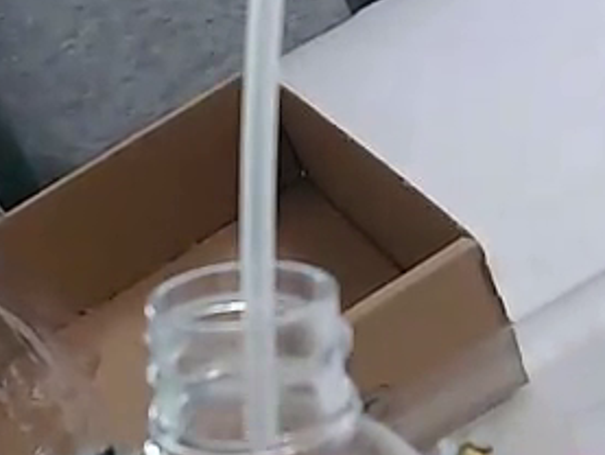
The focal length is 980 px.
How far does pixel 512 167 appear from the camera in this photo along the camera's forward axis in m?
0.336

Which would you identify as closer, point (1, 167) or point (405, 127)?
point (405, 127)

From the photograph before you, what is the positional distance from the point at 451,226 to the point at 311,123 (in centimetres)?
9.2

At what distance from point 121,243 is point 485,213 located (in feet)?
0.435

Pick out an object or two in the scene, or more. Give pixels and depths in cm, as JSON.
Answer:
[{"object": "box", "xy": [457, 311], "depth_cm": 24.4}]

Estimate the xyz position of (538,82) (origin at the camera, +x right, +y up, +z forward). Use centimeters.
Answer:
(8.4, 5.2, 37.0)

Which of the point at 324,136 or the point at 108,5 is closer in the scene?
the point at 324,136

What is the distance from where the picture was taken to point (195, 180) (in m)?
0.365

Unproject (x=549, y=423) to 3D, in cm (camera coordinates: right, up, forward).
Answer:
(6.1, -4.9, 25.0)

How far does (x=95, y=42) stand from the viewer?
440 millimetres

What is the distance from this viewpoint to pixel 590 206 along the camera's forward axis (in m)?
0.307

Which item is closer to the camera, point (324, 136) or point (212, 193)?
point (324, 136)

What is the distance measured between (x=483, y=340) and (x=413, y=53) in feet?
0.635

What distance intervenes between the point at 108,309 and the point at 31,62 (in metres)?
0.139

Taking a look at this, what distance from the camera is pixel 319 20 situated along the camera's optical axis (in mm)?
476

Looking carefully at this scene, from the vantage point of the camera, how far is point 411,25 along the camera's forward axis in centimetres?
43.8

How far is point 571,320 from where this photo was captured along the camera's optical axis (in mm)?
274

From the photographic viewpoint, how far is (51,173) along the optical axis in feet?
1.529
